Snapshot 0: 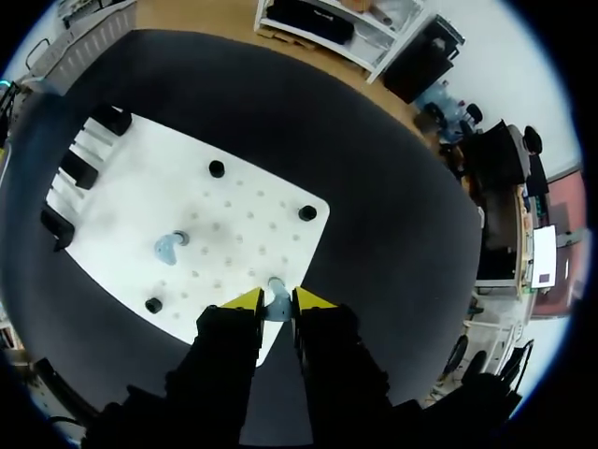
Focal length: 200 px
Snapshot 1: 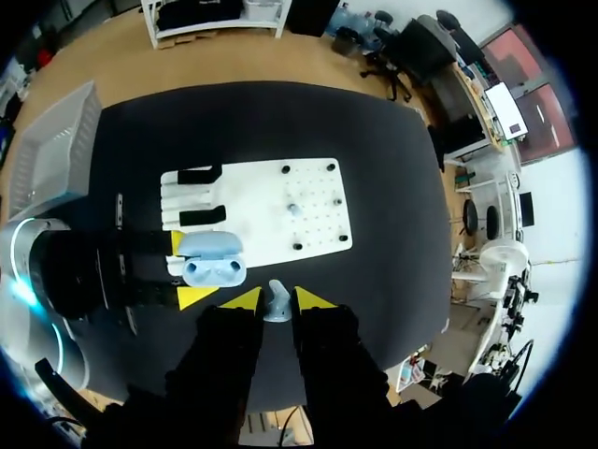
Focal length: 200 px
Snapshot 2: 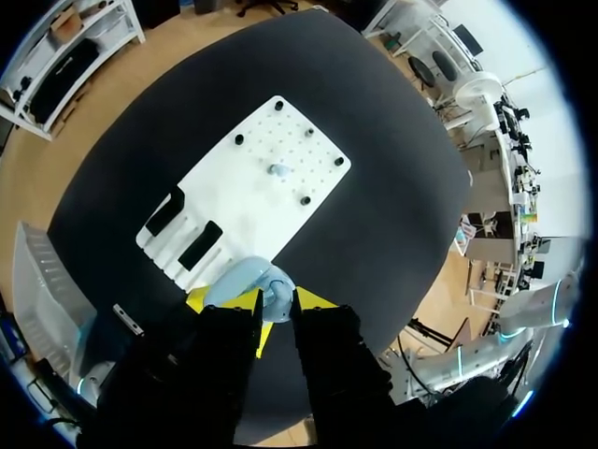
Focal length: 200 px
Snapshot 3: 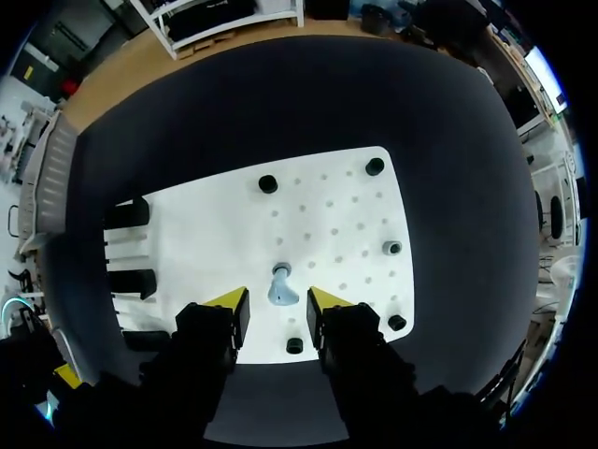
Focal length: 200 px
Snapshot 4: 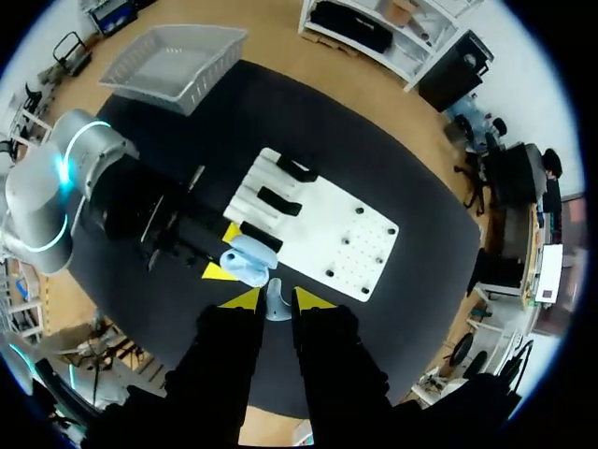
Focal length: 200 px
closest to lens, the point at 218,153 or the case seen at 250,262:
case seen at 250,262
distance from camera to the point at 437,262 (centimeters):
35.8
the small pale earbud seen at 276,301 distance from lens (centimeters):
10.1
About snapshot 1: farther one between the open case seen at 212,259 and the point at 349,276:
point at 349,276
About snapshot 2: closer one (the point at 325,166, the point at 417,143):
point at 325,166
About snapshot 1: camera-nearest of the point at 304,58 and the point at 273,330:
point at 273,330
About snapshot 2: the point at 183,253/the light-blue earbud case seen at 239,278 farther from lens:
point at 183,253
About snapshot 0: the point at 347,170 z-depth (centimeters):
19.0
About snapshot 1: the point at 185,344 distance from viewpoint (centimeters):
24.4
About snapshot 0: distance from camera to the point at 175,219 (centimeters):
13.9
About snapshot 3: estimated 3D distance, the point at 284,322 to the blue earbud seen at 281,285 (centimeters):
4.7
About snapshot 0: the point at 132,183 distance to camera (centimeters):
13.3
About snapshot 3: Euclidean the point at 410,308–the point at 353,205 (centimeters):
9.9
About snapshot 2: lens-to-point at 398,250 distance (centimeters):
31.4
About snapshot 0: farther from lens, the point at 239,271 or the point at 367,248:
point at 367,248
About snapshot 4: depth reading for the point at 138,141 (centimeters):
30.4
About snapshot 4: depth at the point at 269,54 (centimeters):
118.7
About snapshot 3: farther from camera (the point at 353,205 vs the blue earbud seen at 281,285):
point at 353,205
